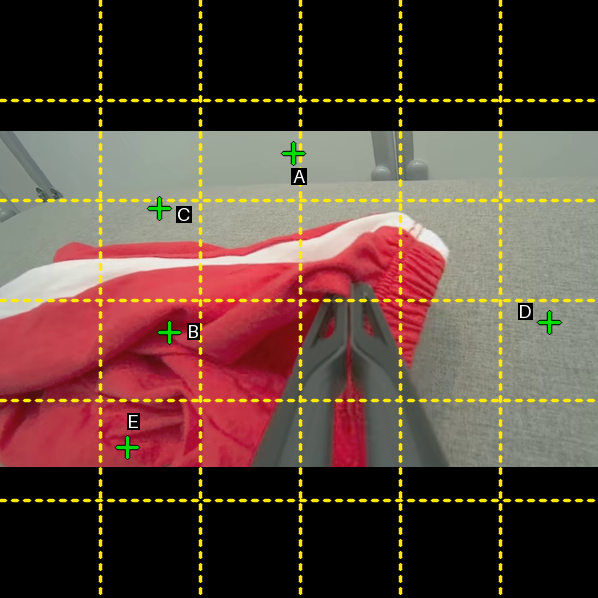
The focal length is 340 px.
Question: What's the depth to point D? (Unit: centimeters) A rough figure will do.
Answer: 16 centimeters

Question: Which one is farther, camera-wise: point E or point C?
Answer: point C

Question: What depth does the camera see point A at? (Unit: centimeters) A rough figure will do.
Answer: 67 centimeters

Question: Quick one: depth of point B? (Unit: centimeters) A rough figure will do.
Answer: 16 centimeters

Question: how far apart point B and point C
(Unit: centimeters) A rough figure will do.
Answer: 27 centimeters

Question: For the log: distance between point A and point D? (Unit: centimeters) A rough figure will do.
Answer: 61 centimeters

